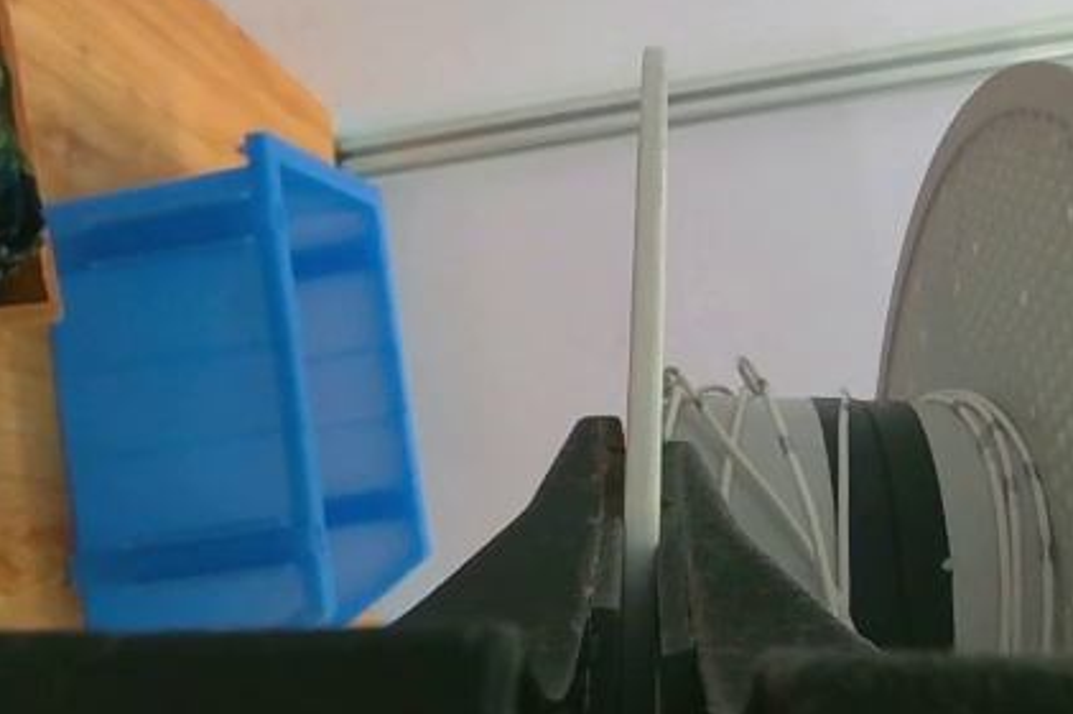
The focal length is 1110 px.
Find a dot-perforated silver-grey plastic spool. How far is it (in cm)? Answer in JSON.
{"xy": [1066, 304], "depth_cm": 16.3}
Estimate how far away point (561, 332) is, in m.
0.928
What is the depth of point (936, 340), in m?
0.220
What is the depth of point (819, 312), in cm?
91.3
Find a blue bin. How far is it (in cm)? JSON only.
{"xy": [225, 342], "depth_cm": 46.4}
